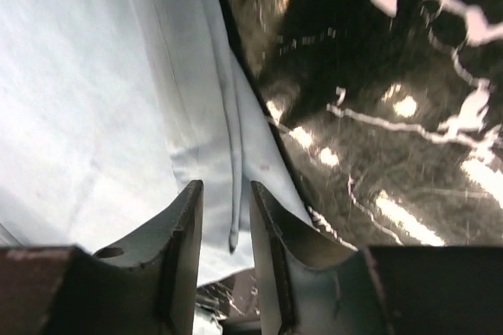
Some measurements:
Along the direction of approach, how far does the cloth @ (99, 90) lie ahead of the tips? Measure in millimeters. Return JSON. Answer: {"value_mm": 56}
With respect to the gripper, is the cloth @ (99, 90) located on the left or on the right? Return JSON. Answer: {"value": "left"}
